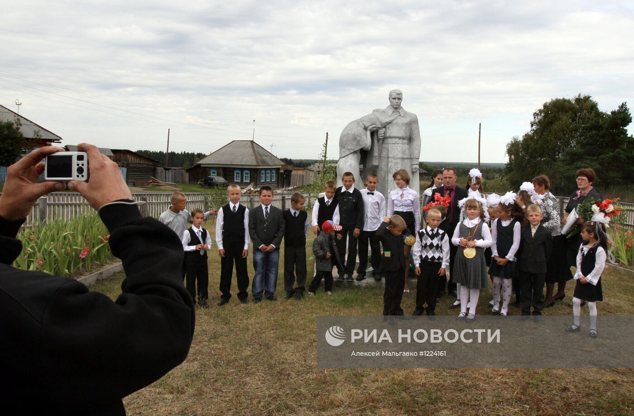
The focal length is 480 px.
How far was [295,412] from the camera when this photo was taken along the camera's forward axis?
3609mm

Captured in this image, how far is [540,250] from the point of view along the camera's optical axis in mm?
5750

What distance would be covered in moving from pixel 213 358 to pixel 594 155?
1200 inches

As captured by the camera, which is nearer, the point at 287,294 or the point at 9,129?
the point at 287,294

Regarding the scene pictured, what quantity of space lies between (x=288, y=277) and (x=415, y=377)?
2.89 meters

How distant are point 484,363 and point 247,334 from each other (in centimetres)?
245

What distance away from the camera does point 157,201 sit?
585 inches

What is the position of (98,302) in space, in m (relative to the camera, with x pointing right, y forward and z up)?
(-0.42, 0.93, -0.18)

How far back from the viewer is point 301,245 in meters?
6.81

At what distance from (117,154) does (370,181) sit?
34.1m

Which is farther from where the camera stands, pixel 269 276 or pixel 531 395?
pixel 269 276

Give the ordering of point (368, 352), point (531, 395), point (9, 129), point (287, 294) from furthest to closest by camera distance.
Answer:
1. point (9, 129)
2. point (287, 294)
3. point (368, 352)
4. point (531, 395)

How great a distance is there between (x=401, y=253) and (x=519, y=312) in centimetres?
185

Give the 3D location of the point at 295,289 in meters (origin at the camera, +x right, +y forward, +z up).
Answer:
(-0.31, 6.75, -1.16)

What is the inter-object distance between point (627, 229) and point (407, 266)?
7.04 metres

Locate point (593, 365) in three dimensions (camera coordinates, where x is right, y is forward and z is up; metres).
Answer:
(2.57, 4.43, -1.46)

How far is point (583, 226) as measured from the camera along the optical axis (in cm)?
543

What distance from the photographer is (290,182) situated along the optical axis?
153 feet

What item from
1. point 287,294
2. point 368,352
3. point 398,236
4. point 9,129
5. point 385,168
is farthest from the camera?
point 9,129

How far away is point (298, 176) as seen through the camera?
48250 millimetres

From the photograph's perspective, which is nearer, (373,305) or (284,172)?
(373,305)

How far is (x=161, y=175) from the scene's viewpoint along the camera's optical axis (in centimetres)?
4191

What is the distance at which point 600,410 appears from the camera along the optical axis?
3602 millimetres
